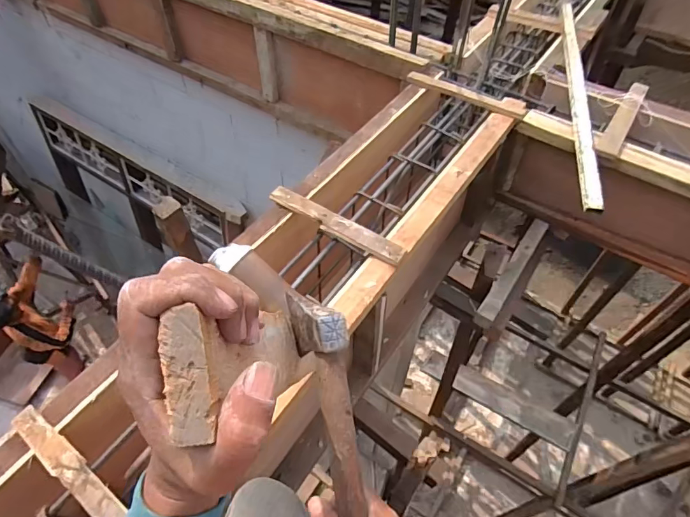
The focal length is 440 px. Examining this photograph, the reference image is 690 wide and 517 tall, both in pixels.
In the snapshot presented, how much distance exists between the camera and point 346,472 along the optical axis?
13.35 inches

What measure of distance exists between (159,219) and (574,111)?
3.590 feet

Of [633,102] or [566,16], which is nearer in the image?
[633,102]

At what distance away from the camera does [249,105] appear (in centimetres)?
198.5

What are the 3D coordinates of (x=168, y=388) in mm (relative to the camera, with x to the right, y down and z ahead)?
(-74, 55, 185)

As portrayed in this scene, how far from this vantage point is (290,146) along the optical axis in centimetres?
202.8

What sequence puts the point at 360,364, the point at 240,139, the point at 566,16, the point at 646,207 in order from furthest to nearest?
the point at 240,139, the point at 566,16, the point at 646,207, the point at 360,364

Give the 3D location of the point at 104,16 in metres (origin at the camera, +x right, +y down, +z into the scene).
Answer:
(-1.186, -1.190, 2.156)

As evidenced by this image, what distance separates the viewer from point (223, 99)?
2.109 m

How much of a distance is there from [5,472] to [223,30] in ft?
5.276

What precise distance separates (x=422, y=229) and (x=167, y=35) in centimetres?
163.8

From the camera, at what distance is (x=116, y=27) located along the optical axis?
6.972ft

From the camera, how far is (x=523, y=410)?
83.05 inches

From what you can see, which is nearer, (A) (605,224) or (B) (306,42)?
(A) (605,224)

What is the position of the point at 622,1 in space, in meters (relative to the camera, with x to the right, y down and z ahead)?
(1.423, -1.321, 2.281)

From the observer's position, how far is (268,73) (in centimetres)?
170.8

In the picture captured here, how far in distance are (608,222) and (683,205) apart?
0.578 feet

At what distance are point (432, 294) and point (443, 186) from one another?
0.385 m

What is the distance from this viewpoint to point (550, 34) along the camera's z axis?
155.9 cm

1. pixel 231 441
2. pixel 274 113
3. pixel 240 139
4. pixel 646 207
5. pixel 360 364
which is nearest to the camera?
pixel 231 441

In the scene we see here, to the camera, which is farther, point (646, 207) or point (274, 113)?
point (274, 113)

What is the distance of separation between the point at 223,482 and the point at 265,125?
1.997m

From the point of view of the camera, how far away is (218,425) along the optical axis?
0.184m
